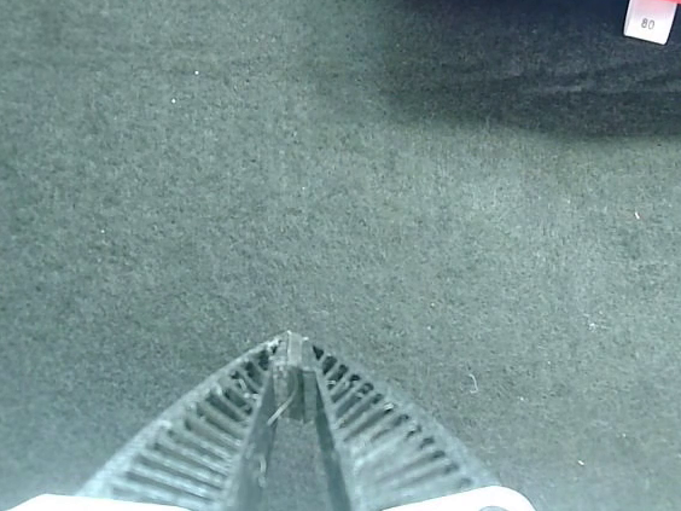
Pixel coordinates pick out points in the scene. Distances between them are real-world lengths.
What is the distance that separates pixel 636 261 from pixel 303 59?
11.7 cm

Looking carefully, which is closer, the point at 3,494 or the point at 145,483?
the point at 145,483

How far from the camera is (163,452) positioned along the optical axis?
0.088 metres

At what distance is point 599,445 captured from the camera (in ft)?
0.491

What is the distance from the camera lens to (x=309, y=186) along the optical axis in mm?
163

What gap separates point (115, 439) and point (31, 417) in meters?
0.023

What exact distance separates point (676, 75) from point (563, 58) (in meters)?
0.037

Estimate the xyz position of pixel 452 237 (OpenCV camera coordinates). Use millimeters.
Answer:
(33, -5, 162)

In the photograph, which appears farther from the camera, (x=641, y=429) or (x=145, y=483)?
(x=641, y=429)

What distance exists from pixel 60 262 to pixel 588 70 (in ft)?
0.561

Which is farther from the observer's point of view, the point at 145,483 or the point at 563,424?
the point at 563,424

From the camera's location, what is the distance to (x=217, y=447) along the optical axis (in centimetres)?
9.1

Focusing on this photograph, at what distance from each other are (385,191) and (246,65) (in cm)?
5.9

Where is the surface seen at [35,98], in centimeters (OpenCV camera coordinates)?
(-9.3, -4.8, 16.5)

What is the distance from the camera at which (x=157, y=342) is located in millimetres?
149

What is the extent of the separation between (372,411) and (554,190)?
3.98 inches

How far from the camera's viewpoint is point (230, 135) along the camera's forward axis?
16.6 cm

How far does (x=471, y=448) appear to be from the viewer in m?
0.148

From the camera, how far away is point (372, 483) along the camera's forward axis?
85 mm

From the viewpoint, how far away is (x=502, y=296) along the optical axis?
0.158 m

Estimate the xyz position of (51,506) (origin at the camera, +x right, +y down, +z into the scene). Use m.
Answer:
(-0.039, 0.034, 0.074)
